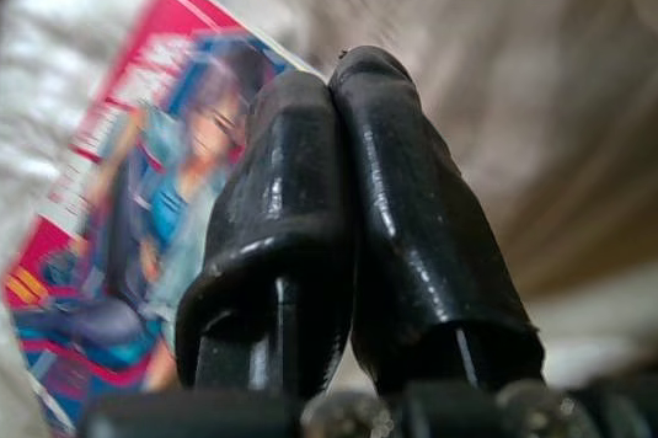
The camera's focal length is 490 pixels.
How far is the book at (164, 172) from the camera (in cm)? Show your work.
True size ≈ 19.7 cm
Edges: (44, 412), (241, 22)
Apparent size = √((241 - 44)² + (412 - 22)²) = 437 px
Depth = focal length · true size / apparent size = 490 · 19.7 / 437 = 22.1 cm
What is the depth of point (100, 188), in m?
0.246
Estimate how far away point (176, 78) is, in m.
0.242
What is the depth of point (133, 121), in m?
0.250
